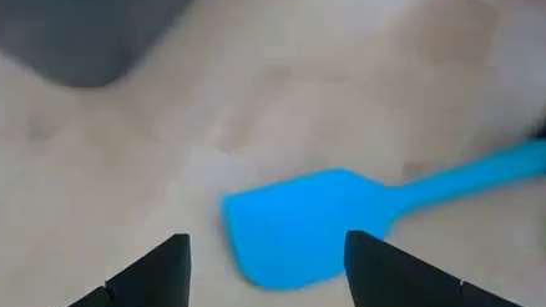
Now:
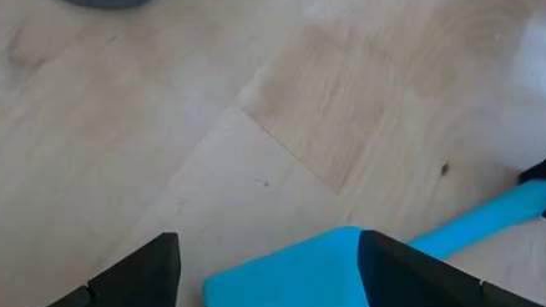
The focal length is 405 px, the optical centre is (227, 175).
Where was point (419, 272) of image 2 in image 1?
on the gripper
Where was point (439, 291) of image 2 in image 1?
on the gripper
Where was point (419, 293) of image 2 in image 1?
on the gripper
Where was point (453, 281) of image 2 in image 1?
on the gripper
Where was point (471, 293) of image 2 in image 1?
on the gripper
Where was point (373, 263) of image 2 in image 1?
on the gripper
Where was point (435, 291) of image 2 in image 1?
on the gripper
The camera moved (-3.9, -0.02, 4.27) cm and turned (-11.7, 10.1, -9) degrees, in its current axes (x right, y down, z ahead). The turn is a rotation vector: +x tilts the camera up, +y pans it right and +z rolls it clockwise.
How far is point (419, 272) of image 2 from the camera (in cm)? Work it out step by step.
Same point in image 1: it moves with the camera, so can't triangulate
Depth ~ 7.9 cm
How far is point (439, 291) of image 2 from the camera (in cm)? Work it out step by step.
Same point in image 1: it moves with the camera, so can't triangulate
Depth ~ 7.2 cm
